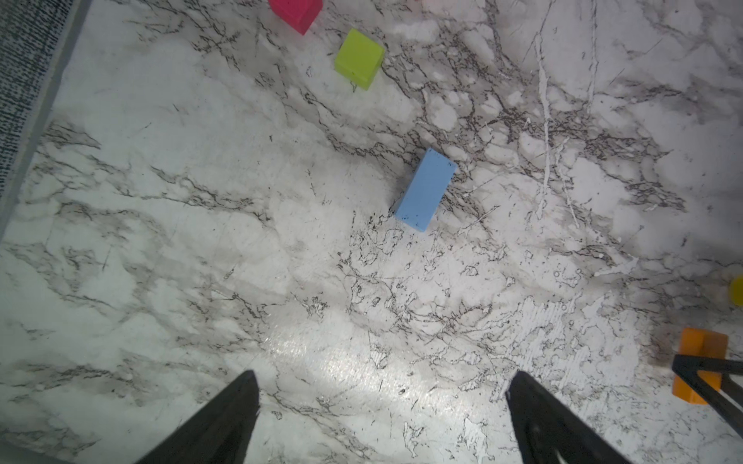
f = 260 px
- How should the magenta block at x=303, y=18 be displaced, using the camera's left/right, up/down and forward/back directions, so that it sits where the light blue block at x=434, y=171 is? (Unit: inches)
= right 4.2, then down 4.4, then forward 0.4
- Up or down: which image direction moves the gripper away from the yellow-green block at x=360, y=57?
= down
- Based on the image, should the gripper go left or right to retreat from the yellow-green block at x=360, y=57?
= right
